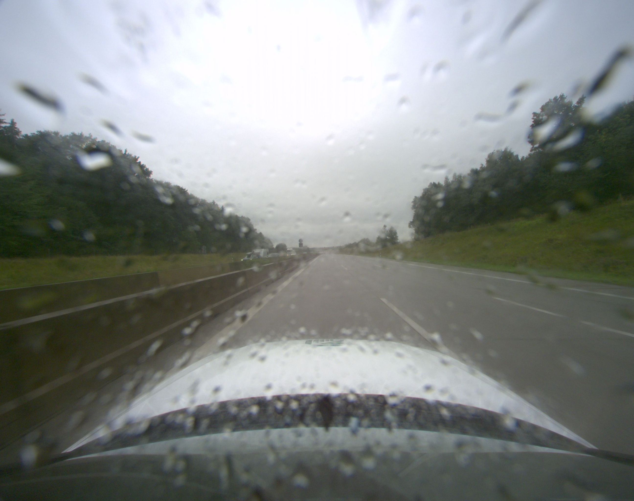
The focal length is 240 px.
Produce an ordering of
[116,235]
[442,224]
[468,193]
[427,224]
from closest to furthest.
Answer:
[116,235] < [468,193] < [442,224] < [427,224]

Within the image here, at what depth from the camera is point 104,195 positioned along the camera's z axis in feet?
152

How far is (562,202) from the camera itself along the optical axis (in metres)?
30.9

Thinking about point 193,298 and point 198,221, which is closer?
point 193,298

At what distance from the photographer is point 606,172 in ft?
89.8

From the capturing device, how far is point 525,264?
18.5m

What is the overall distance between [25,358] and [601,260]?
73.3 ft

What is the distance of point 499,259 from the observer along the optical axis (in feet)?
71.4

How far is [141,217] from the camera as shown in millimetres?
55289

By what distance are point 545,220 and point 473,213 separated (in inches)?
970

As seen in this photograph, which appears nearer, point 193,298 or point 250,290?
point 193,298

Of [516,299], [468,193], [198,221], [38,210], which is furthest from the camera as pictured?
[198,221]

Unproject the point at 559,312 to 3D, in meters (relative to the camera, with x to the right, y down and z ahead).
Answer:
(5.66, 1.49, 5.66)

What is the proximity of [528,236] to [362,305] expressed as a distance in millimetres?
25948

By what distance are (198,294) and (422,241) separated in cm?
5356

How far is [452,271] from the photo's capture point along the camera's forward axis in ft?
53.9

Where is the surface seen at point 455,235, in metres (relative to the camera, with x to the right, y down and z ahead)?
(22.68, -2.30, 40.01)

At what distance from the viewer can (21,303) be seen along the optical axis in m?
4.38

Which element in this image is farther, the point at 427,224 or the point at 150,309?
the point at 427,224

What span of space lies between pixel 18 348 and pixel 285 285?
882 centimetres

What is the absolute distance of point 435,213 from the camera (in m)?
61.5

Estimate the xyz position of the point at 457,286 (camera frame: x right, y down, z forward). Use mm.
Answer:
(5556, 1496, 9698)

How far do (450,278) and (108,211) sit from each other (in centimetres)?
6859
